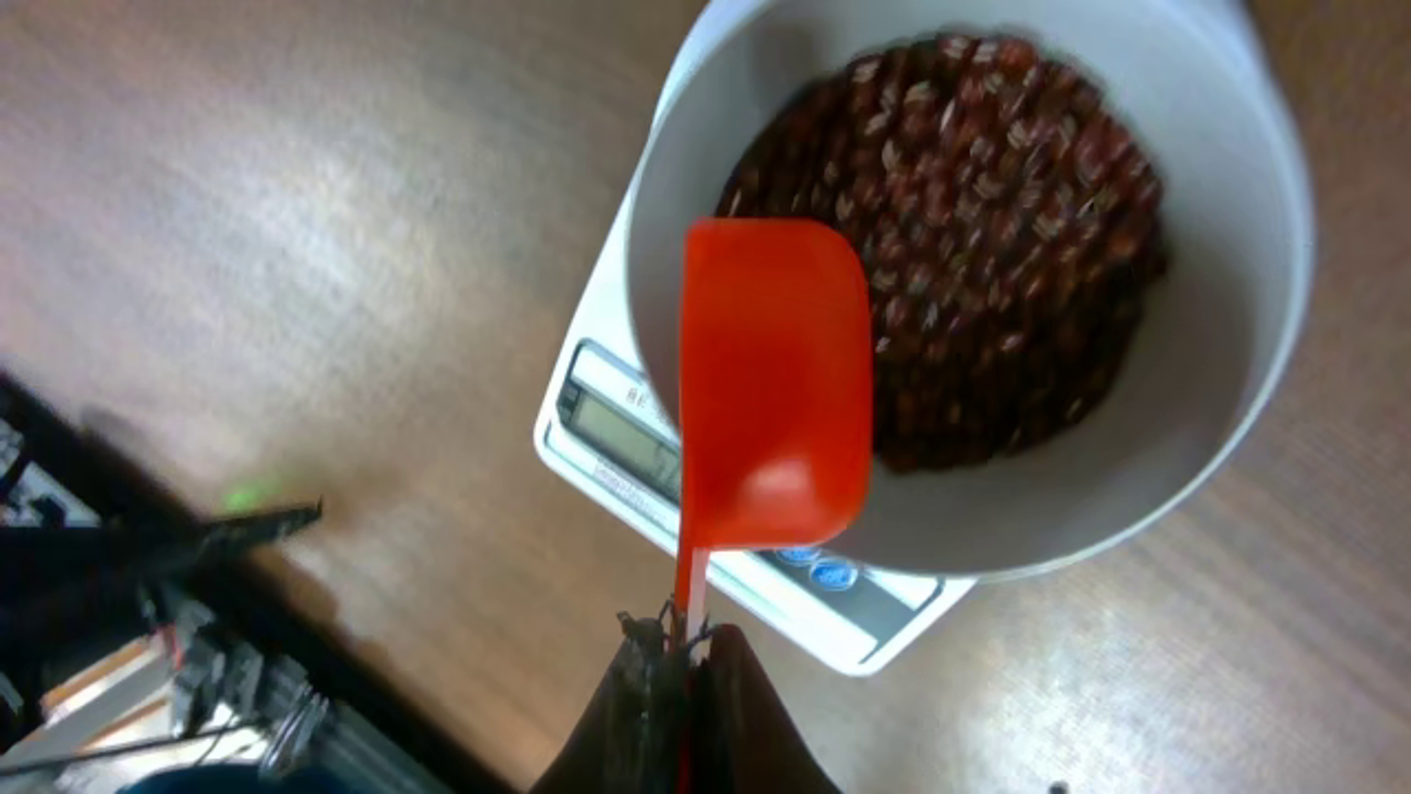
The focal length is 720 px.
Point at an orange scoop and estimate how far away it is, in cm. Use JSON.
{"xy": [777, 327], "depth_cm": 9.1}
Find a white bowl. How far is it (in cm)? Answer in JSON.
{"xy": [1010, 517], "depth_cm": 15.3}
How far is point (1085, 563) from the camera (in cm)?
22.5
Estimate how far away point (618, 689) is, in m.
0.073
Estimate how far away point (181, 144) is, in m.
0.313
